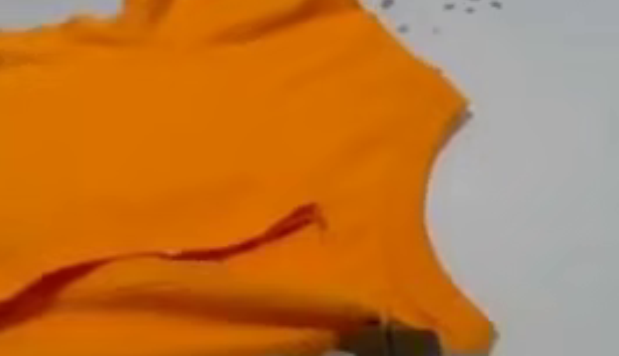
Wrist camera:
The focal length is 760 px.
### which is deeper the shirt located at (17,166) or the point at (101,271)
The shirt located at (17,166).

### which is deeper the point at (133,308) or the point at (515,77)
The point at (515,77).

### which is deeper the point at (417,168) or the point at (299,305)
The point at (417,168).

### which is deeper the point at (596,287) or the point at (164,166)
The point at (164,166).

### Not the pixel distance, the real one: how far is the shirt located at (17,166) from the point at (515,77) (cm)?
25.5 cm.

